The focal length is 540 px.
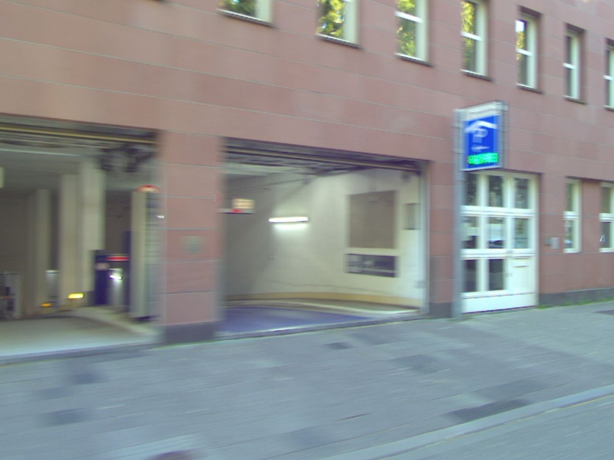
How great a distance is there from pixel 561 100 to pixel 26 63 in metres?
9.74

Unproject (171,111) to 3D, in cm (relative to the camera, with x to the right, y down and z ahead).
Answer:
(-163, -138, 648)

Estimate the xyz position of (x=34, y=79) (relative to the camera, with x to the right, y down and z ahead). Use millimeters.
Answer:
(-2872, -1524, 5682)

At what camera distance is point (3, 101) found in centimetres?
554

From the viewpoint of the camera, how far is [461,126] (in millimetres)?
8675

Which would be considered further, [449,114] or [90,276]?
[90,276]

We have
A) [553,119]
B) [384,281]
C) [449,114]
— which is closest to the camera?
[449,114]

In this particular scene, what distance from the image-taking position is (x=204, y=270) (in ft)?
22.1

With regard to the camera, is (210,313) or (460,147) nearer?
(210,313)

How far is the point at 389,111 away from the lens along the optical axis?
8.33 m

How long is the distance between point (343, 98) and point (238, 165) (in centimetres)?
561

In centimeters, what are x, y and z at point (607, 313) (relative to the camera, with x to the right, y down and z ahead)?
(520, 139, 930)

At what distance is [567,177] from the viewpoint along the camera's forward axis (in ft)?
37.1

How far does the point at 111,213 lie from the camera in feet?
87.0

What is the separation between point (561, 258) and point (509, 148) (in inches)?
103

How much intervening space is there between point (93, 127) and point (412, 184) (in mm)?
5241

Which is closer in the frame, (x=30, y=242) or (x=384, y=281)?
(x=384, y=281)

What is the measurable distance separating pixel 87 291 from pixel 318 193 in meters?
5.43

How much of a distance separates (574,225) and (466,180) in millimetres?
2432

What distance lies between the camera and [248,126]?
23.1 ft

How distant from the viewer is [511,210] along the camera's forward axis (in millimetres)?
10301

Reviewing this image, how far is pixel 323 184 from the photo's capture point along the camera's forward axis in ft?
38.5

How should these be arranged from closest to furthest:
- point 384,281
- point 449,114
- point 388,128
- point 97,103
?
point 97,103 → point 388,128 → point 449,114 → point 384,281
